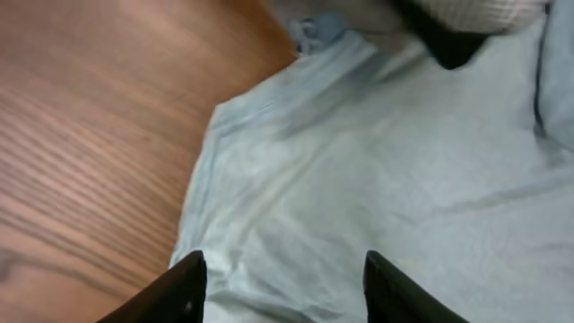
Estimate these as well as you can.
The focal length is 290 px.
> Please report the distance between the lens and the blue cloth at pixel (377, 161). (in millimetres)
223 mm
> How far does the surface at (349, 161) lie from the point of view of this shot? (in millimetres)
220 mm
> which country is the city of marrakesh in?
morocco
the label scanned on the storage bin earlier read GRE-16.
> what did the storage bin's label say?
GRE-16
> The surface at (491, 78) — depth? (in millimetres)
215 mm
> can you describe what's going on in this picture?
a pale blue-grey cloth with soft creases takes up most of the blurry view, with a brown streaky surface showing on the left. there's a greyish thing with a black part at the top, and two dark gripper fingers poke in from the bottom.
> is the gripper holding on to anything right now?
it doesn't look like it, the two fingers are apart with nothing clearly gripped between them.
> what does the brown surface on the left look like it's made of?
wood, or something wood-look
